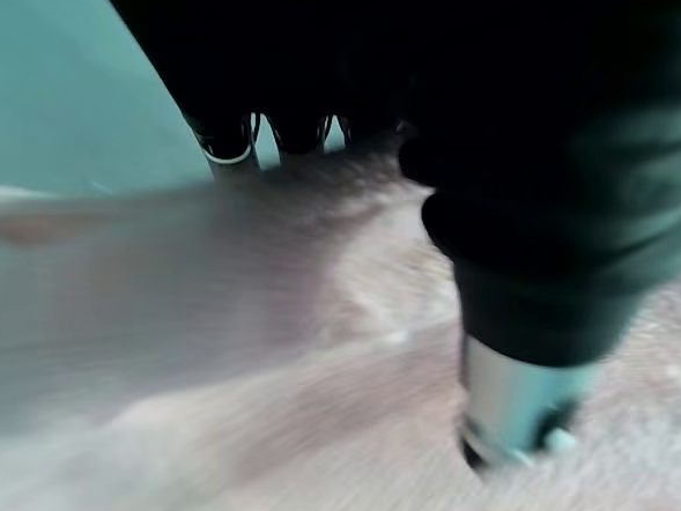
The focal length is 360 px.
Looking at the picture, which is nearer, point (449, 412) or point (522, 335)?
point (522, 335)

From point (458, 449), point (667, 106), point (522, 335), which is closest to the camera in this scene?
point (667, 106)

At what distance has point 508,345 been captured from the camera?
77mm

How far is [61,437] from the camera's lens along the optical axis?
163mm

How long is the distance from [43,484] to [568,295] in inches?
8.66

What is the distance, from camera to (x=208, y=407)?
16.9 cm

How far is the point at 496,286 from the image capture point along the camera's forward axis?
8.2 cm

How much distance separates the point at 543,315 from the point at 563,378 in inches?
0.64

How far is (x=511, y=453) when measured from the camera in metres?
0.101

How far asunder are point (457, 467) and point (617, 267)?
107 mm

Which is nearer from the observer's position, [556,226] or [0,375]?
[556,226]

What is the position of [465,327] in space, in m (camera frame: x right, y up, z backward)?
(0.034, -0.020, -0.098)

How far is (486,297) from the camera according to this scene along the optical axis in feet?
0.281

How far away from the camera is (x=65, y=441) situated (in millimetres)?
163

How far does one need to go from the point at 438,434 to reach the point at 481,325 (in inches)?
2.97

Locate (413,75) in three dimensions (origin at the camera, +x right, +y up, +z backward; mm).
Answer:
(13, 32, -67)

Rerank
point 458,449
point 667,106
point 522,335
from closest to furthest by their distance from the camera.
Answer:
point 667,106
point 522,335
point 458,449

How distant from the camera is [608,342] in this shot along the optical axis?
0.071 metres

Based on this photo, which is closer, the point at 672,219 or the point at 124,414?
the point at 672,219

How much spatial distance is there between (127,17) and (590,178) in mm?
97

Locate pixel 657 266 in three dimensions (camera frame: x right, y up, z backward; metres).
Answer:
(0.056, -0.002, -0.064)

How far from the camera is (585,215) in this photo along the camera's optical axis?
0.066 meters

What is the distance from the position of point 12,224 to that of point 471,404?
216 mm
